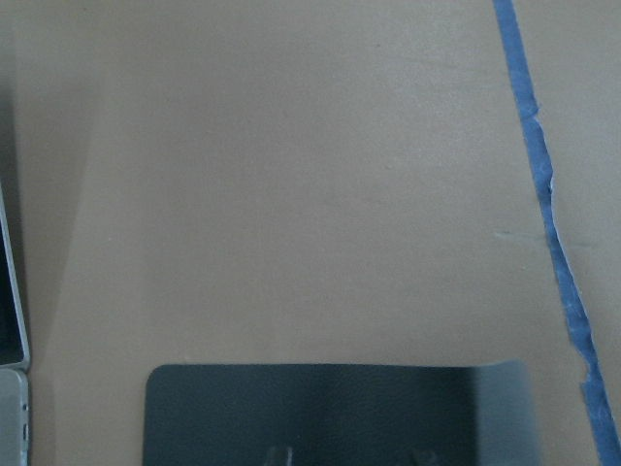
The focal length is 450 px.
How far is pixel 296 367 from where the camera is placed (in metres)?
0.225

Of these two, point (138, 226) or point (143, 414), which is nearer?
point (143, 414)

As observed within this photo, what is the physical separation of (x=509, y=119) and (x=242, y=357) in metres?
0.185

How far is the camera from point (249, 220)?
24.5 centimetres

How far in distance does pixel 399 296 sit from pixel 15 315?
21.2 cm

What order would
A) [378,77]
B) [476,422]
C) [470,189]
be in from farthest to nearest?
[378,77] → [470,189] → [476,422]

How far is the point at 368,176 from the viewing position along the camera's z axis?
0.239 m

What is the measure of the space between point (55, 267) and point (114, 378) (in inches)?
2.90

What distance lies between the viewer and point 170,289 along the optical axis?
0.802ft

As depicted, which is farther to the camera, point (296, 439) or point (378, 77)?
point (378, 77)

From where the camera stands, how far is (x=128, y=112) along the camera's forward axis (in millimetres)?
272

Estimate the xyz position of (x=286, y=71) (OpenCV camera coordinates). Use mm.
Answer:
(-15, -93, 260)

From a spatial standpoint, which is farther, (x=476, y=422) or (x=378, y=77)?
(x=378, y=77)

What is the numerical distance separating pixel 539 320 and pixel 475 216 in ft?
0.187

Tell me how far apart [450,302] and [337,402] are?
7.4 centimetres

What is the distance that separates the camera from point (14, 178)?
0.903 ft

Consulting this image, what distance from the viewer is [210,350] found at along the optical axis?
23.4 centimetres

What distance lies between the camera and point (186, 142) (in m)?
0.261

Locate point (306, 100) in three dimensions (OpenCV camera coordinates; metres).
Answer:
(-0.003, -0.074, 0.254)

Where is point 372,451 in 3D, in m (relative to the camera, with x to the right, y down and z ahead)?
(0.028, 0.103, 0.211)

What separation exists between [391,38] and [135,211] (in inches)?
6.92

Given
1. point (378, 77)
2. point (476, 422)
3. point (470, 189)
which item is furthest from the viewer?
point (378, 77)

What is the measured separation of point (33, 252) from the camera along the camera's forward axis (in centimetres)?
26.2
